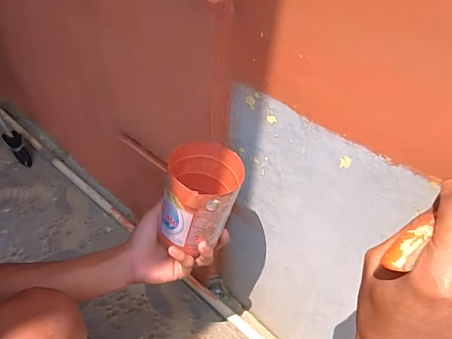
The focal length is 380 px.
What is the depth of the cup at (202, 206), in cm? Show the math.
Edge pixels: (218, 144), (176, 247)
True size ≈ 13.5 cm
Size in pixels = sqrt((218 - 176)^2 + (247 - 144)^2) = 111 px
Distance = focal length * true size / size in pixels = 380 * 13.5 / 111 = 46.2 cm
